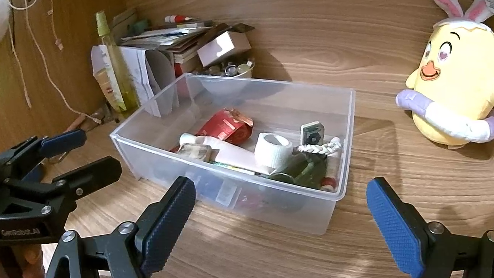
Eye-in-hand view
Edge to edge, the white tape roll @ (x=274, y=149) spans 3.8 cm.
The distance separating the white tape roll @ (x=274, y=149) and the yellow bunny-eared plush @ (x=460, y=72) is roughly 23.4 cm.
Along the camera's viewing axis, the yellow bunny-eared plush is 20.3 cm out.
